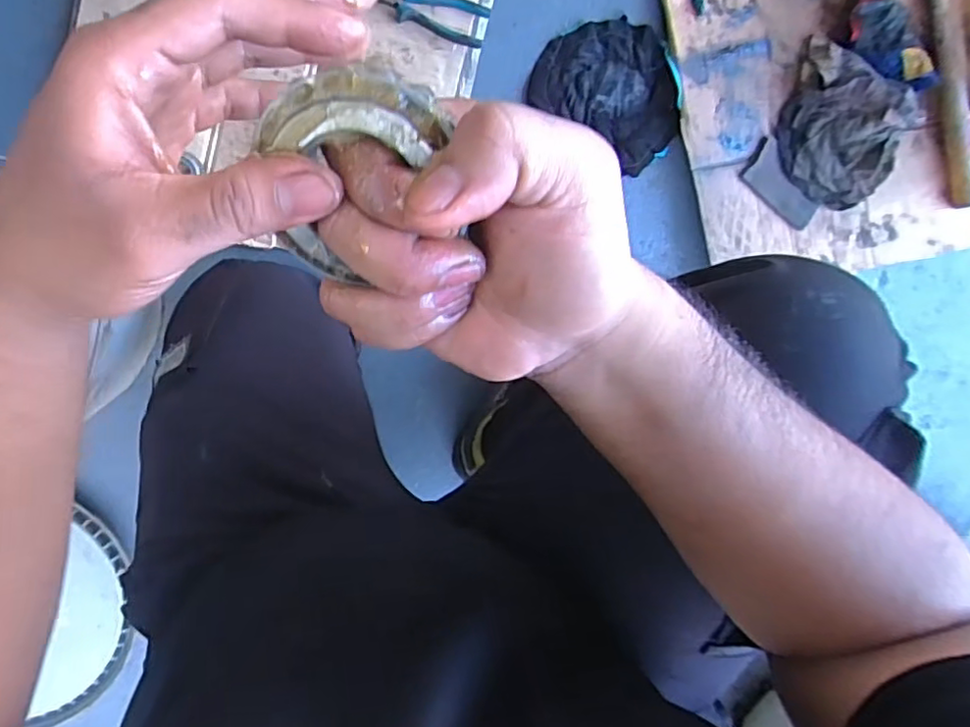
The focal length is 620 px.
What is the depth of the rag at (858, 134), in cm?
79.6
